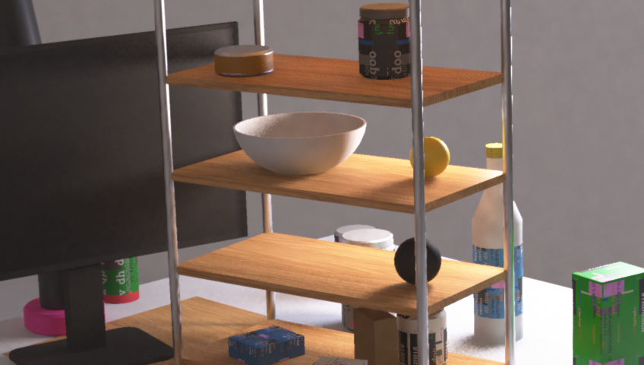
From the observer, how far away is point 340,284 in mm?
2599

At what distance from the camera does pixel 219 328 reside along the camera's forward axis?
293.3 cm

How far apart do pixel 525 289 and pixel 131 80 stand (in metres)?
0.783

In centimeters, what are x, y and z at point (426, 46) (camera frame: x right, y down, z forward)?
(34.3, -44.8, 605.3)

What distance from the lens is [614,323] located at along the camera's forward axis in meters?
2.574

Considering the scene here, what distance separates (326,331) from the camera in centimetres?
285.7

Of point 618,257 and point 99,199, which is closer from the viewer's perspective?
point 99,199

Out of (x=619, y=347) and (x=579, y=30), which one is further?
(x=579, y=30)

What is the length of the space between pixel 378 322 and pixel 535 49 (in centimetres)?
344.3

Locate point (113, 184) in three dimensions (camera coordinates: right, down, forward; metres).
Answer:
(-0.314, 0.003, 2.778)

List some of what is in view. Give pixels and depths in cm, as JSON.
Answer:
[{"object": "bottle", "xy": [493, 257], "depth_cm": 278.3}, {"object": "ball", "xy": [434, 157], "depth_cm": 257.0}]

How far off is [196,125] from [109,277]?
38.8cm

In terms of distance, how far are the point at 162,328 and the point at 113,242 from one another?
8.53 inches

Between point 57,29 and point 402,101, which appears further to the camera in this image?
point 57,29

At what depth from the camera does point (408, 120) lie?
6.132 m

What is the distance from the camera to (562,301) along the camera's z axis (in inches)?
118.74

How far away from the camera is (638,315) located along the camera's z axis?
8.520 feet

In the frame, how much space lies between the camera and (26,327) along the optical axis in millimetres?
2954
